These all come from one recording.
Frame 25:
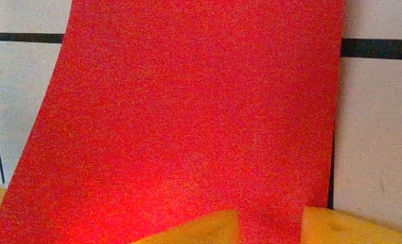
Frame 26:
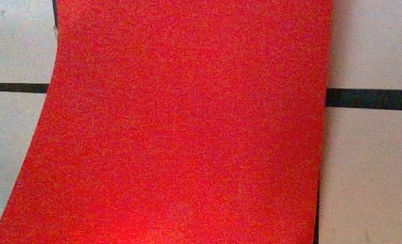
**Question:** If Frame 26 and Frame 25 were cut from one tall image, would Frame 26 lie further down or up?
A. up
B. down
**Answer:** A

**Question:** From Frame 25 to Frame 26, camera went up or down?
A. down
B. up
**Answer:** B

